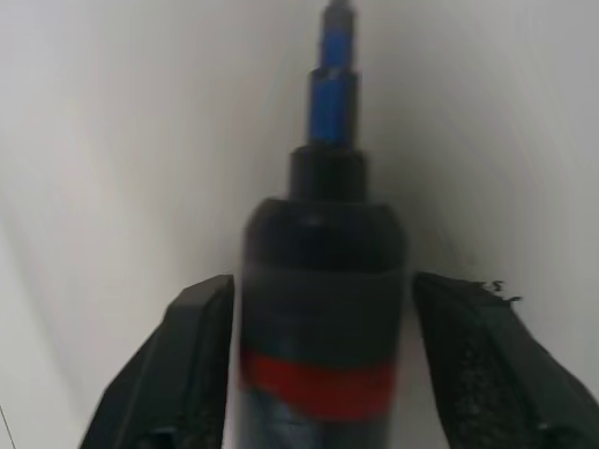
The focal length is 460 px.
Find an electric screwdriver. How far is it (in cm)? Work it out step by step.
Position in the image: (317, 363)
Endpoints: (243, 243), (406, 251)
Span in pixels = √((406 − 243)² + (251 − 243)²) = 163 px
Actual span ≈ 3.2 cm
Distance from the camera = focal length × actual span / span in pixels = 460 × 3.2 / 163 = 9.0 cm
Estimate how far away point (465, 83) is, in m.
0.09
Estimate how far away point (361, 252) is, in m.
0.08
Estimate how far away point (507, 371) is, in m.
0.07
